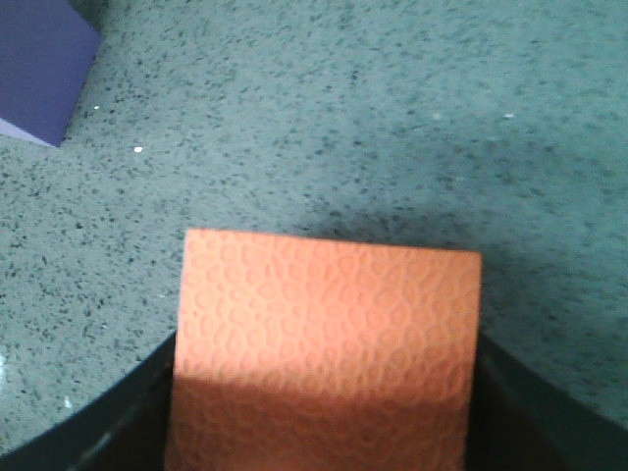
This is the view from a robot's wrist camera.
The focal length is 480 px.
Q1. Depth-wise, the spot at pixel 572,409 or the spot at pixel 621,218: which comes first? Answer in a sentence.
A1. Measured from the camera, the closer of the spot at pixel 572,409 and the spot at pixel 621,218 is the spot at pixel 572,409.

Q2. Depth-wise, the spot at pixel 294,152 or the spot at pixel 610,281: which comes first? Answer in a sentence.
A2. Measured from the camera, the closer of the spot at pixel 294,152 and the spot at pixel 610,281 is the spot at pixel 610,281.

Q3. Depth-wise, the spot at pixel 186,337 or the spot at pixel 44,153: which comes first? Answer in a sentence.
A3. Measured from the camera, the closer of the spot at pixel 186,337 and the spot at pixel 44,153 is the spot at pixel 186,337.

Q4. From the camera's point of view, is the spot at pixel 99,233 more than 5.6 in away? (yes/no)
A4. yes

